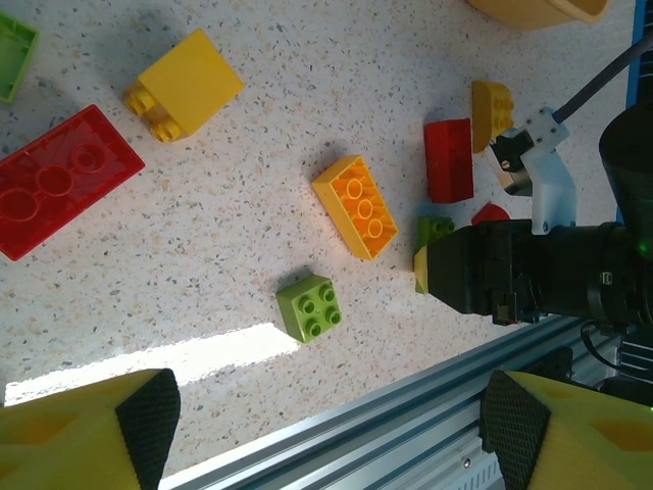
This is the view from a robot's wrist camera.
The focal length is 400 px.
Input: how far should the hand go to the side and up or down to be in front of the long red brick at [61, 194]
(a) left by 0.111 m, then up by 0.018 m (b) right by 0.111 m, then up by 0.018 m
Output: (a)
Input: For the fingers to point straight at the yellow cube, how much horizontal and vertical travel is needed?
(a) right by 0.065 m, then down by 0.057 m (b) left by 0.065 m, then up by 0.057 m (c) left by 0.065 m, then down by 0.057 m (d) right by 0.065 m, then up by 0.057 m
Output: (b)
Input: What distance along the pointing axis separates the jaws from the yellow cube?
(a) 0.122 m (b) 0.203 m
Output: (a)
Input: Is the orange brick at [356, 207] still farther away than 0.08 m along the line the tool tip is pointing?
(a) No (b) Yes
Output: (b)
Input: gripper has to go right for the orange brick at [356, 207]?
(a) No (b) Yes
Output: (b)
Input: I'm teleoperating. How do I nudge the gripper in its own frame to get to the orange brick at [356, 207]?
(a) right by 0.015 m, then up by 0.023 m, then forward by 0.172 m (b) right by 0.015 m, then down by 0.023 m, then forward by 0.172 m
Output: (b)
